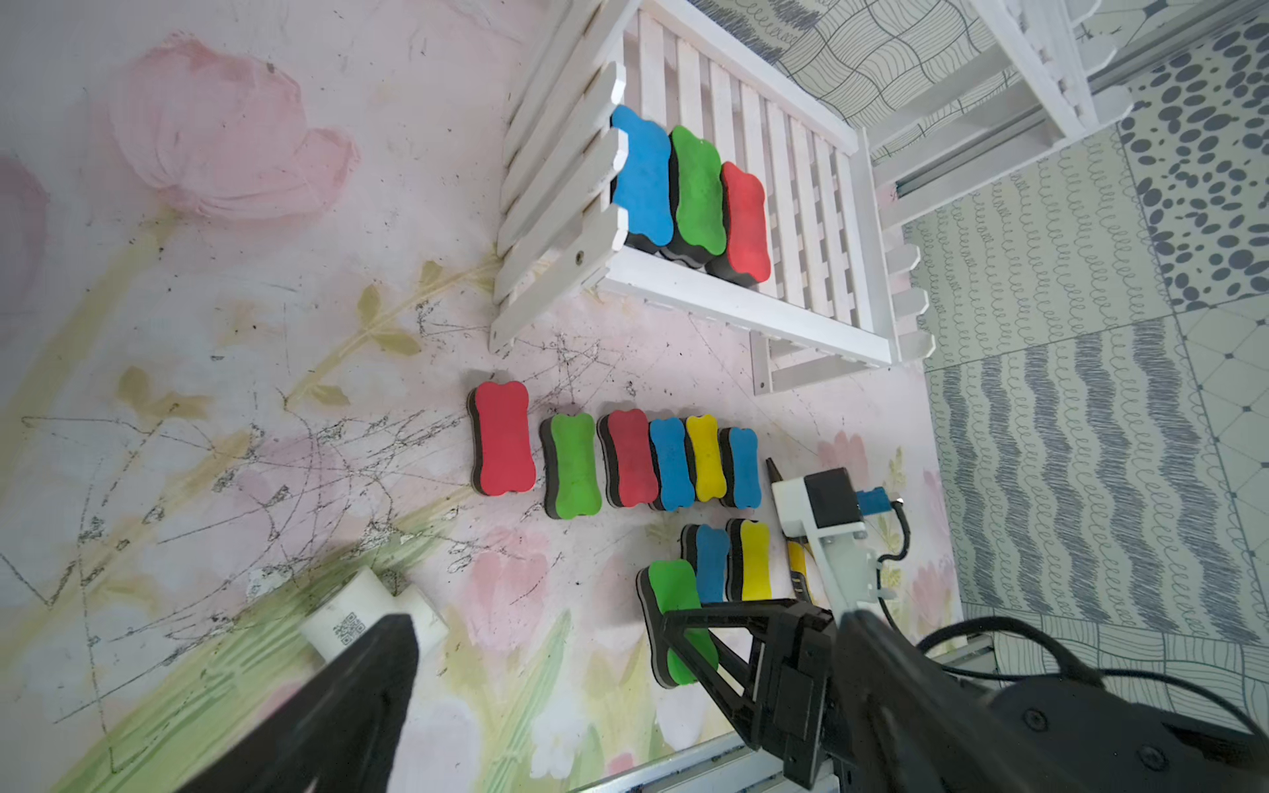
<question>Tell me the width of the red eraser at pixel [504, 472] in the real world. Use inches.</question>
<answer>1.4 inches</answer>
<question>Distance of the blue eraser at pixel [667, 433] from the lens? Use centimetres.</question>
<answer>37.8 centimetres</answer>
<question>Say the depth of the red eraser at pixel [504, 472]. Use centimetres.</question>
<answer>29.4 centimetres</answer>
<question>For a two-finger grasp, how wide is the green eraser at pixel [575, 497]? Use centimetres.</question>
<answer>3.6 centimetres</answer>
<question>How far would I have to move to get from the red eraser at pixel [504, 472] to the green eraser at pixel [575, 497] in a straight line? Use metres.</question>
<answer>0.055 metres</answer>
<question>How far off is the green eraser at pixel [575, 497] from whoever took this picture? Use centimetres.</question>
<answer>31.9 centimetres</answer>
